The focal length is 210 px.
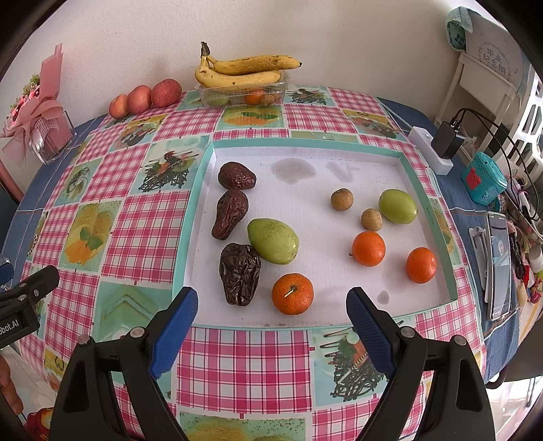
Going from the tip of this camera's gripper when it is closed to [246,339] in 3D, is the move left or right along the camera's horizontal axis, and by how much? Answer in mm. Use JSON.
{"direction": "left", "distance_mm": 23}

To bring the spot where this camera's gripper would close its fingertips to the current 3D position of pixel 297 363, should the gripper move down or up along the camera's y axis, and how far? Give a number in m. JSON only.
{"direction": "down", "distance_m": 0.077}

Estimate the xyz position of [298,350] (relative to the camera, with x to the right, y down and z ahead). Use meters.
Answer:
(0.024, 0.103, 0.161)

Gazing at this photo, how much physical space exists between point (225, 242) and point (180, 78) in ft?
1.611

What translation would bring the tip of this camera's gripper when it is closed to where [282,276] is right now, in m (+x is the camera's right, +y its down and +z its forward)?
(0.009, 0.001, 0.046)

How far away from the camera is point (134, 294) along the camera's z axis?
7.13 inches

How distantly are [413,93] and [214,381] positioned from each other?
2.453ft

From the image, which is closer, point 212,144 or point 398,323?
point 398,323

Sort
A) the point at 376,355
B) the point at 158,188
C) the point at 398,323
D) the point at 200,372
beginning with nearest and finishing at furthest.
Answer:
1. the point at 376,355
2. the point at 200,372
3. the point at 398,323
4. the point at 158,188

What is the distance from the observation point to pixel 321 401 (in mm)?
133

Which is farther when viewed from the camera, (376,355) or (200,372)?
(200,372)

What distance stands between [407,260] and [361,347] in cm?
10.3

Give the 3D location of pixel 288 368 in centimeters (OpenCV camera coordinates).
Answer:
(1.6, 11.7, 15.3)

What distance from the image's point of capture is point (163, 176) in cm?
26.4

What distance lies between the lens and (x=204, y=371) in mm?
148

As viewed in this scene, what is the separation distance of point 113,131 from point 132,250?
361 millimetres

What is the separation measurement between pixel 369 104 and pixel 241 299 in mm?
498

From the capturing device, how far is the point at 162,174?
266mm

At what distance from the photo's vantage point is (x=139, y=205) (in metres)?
0.239

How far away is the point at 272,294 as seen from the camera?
16.7cm

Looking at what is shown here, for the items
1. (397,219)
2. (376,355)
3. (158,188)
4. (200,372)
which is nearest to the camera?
(376,355)

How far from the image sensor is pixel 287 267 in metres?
0.198

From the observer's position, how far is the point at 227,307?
179 mm

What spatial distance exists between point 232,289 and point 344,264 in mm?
112

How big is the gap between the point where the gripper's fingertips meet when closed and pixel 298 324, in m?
0.067

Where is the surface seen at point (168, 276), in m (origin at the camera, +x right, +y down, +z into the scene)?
(-0.106, 0.045, 0.194)

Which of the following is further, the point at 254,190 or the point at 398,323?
the point at 254,190
